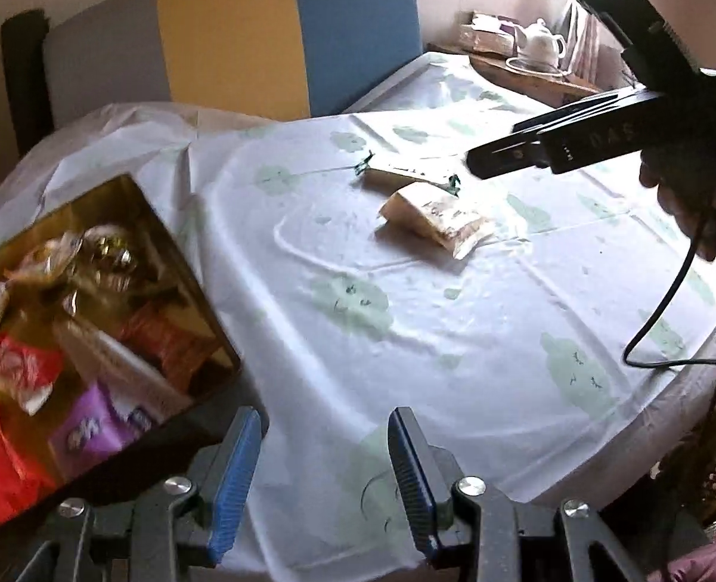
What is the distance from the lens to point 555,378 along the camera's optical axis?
0.20m

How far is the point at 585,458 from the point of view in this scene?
16.2cm

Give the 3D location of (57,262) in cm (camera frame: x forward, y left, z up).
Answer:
(21.4, 23.1, 2.8)

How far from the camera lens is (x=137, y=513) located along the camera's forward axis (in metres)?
0.06

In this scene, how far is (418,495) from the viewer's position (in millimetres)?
77

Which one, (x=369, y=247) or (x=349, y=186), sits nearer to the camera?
(x=369, y=247)

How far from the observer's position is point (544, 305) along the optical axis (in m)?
0.25

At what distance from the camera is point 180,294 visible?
0.23 metres

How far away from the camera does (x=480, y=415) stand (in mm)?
183

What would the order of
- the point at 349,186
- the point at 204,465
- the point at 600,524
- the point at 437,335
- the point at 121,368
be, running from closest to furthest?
the point at 600,524 < the point at 204,465 < the point at 121,368 < the point at 437,335 < the point at 349,186

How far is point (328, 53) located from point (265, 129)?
1.955 ft

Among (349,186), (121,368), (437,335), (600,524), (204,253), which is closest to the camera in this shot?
(600,524)

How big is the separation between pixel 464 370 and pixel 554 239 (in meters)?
0.19

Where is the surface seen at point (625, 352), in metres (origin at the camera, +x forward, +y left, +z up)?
(0.215, -0.199, -0.040)

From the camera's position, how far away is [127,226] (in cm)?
26.0

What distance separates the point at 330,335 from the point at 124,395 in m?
0.13

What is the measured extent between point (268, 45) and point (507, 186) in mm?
789

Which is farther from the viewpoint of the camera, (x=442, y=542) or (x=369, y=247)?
(x=369, y=247)

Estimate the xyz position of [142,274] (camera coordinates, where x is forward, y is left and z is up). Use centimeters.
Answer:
(21.9, 14.6, 1.3)

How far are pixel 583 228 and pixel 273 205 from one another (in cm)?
31.7

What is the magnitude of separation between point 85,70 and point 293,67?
592 millimetres

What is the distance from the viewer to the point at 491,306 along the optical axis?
242 millimetres

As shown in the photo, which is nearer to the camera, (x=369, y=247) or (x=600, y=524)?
(x=600, y=524)
